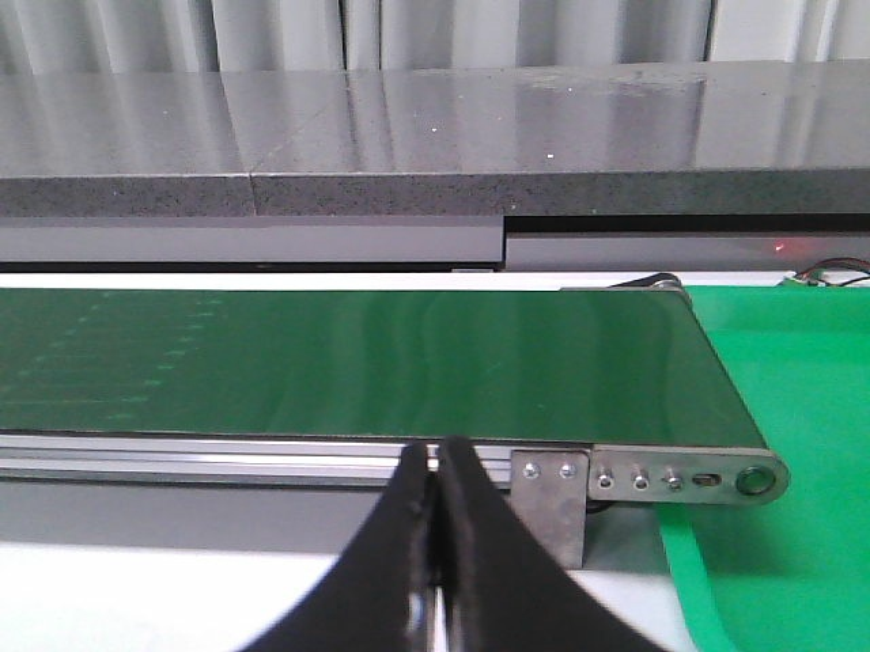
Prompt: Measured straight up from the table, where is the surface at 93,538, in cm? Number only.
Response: 0.0

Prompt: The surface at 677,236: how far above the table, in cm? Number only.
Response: 2.9

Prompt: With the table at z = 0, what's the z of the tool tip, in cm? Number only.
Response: 17.5

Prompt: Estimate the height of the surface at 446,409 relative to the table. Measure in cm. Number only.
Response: 6.8

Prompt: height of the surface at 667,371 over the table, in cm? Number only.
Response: 6.8

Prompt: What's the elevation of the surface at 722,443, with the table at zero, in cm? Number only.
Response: 7.0

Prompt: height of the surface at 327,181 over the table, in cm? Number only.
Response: 8.8

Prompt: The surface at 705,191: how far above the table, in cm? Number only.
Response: 7.6

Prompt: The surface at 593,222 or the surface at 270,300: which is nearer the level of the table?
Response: surface at 593,222

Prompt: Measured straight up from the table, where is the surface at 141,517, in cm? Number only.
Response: 0.0

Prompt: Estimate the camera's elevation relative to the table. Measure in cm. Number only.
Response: 25.8

